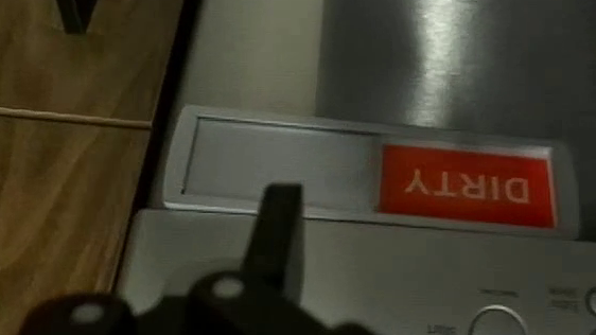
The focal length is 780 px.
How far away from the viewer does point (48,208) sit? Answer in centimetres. ~35.2cm
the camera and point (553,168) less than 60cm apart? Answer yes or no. Yes
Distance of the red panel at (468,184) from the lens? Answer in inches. ~13.1in
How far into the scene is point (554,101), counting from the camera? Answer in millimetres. ~363mm
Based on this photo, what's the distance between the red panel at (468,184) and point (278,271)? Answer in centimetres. ~22.2cm
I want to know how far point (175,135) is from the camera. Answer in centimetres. ~34.0cm
